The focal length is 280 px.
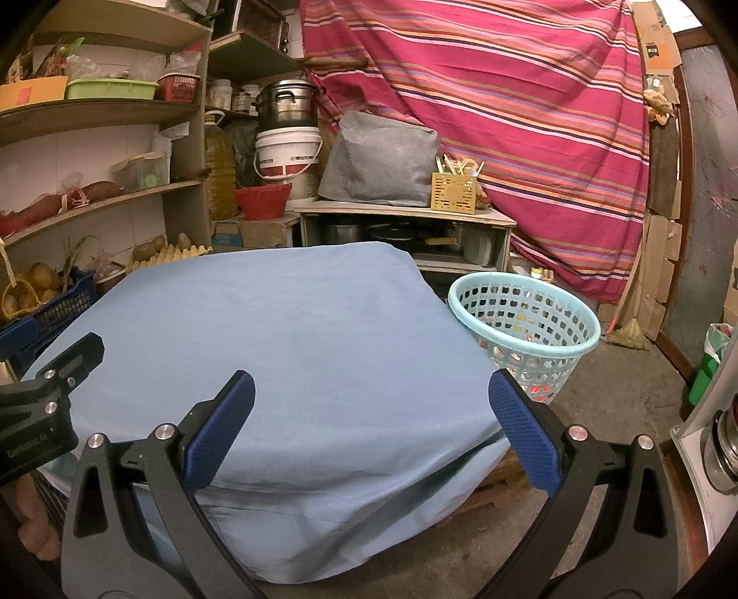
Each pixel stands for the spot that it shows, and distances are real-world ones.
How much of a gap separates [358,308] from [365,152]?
0.763 m

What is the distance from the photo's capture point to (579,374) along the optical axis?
0.917 metres

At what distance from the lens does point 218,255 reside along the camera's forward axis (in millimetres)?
643

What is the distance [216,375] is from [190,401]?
45 millimetres

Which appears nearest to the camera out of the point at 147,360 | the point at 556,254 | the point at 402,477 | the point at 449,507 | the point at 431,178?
the point at 402,477

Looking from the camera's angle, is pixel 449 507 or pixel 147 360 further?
pixel 147 360

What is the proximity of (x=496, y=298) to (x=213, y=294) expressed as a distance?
0.521 m

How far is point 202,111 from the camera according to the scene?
75.1 centimetres

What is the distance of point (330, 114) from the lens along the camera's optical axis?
1.187 m

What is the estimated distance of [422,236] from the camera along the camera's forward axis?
105.9 centimetres

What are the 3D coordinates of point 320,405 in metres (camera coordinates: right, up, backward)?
(-0.043, -0.101, -0.240)

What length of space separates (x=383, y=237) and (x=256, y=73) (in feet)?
3.651

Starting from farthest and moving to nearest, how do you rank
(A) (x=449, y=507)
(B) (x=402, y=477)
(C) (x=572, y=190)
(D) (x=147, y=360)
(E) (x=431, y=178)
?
(C) (x=572, y=190) > (E) (x=431, y=178) > (D) (x=147, y=360) > (A) (x=449, y=507) > (B) (x=402, y=477)

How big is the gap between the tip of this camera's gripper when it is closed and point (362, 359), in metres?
0.176

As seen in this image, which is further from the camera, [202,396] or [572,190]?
[572,190]

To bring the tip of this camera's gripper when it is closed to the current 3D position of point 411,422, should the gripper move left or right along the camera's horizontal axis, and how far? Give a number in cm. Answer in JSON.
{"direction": "right", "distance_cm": 3.5}

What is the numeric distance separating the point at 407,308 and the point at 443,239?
2.192ft

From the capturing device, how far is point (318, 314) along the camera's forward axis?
1.292 feet

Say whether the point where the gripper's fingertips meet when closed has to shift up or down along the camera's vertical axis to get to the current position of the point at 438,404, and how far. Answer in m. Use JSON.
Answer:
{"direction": "down", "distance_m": 0.065}

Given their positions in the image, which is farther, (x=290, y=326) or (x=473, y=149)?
(x=473, y=149)

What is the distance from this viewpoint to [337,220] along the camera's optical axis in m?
1.105

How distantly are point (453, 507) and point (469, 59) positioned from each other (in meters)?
1.487

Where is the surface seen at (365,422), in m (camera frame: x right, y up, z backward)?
(-0.002, -0.109, -0.222)

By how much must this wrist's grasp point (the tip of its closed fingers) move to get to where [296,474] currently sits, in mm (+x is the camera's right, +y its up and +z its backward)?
(-59, -112, -64)

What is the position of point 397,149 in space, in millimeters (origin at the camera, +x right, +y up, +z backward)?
(103, 506, -913)

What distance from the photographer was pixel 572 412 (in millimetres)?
752

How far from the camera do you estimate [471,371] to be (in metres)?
0.276
